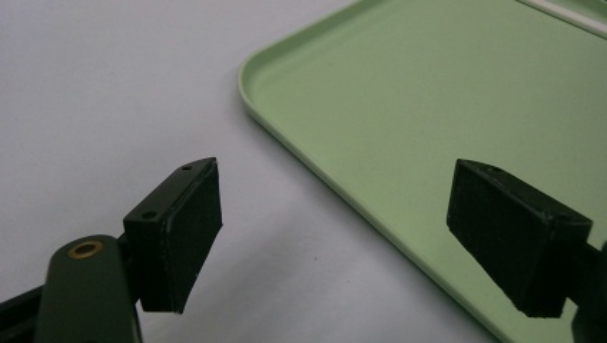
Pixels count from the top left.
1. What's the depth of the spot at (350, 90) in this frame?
21 centimetres
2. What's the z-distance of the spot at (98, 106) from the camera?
17 centimetres
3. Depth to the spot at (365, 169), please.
18 centimetres
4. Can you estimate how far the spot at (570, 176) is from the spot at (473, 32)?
14 centimetres
